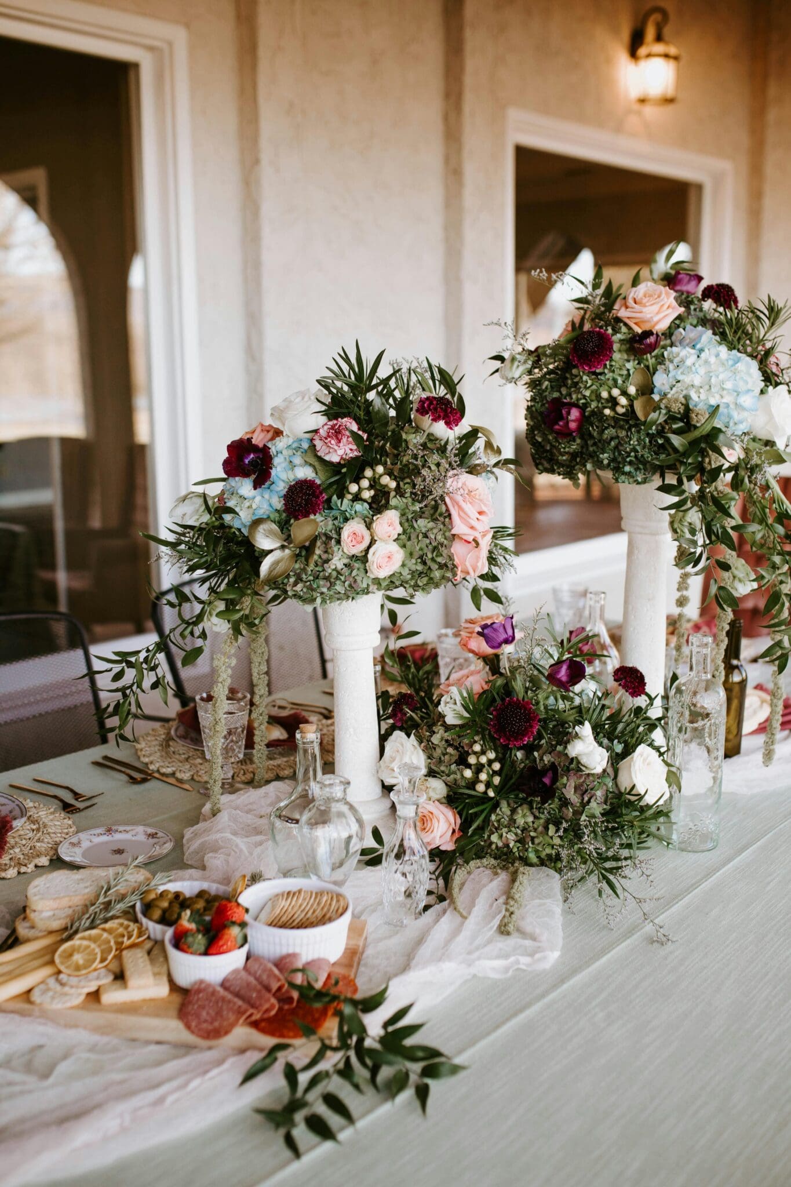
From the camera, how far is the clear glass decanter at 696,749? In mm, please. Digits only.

2018

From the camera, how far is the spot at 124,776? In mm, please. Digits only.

2306

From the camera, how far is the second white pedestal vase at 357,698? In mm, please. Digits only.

2014

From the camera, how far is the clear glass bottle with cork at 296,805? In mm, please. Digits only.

1806

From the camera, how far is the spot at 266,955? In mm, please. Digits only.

1649

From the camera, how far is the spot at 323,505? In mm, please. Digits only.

1863

